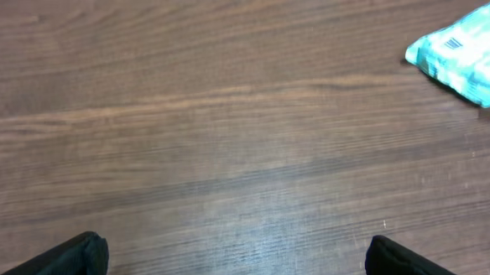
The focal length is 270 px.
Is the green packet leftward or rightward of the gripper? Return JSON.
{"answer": "right"}

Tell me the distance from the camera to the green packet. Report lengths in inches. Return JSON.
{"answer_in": 8.3}

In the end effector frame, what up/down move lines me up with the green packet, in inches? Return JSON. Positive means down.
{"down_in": -1.9}

